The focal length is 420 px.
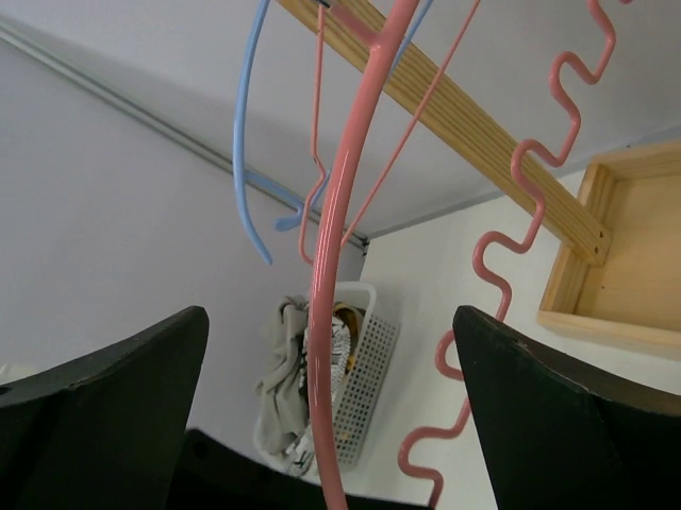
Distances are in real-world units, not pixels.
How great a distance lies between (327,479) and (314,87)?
605 mm

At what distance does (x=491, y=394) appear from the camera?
118 millimetres

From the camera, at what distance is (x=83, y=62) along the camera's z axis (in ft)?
2.48

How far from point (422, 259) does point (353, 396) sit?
0.977 feet

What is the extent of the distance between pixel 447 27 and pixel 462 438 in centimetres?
53.4

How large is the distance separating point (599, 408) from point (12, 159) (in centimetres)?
90.5

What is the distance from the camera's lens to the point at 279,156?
2.816 ft

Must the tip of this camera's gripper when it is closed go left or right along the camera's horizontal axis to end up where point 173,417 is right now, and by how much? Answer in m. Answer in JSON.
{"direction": "left", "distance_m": 0.044}

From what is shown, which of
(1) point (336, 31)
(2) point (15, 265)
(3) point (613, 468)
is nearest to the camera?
(3) point (613, 468)

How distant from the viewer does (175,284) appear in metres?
0.83

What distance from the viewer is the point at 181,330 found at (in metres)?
0.12

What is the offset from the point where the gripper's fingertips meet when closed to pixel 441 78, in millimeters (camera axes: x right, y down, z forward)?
(94, -183, 224)

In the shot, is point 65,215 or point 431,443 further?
point 65,215

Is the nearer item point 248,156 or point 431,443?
point 431,443

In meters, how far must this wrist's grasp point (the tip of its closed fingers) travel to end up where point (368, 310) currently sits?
0.57

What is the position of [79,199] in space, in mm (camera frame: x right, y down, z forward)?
(-479, -109, 757)

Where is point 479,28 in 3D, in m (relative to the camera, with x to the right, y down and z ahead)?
(0.166, -0.276, 0.493)

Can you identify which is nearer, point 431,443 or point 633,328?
point 633,328

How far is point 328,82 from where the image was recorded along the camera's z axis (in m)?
0.64

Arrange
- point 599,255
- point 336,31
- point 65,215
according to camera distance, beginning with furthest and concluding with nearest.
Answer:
point 65,215
point 599,255
point 336,31

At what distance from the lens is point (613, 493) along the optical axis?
0.216 feet

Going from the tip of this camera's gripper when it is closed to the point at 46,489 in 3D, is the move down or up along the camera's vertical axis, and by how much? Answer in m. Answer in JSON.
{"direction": "down", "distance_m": 0.019}

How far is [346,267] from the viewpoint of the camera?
1.06 meters

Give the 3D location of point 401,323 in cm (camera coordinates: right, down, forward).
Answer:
(11.5, 12.3, 78.8)

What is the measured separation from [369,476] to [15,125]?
85.2 cm

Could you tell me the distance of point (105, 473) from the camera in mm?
85

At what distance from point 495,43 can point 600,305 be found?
342 mm
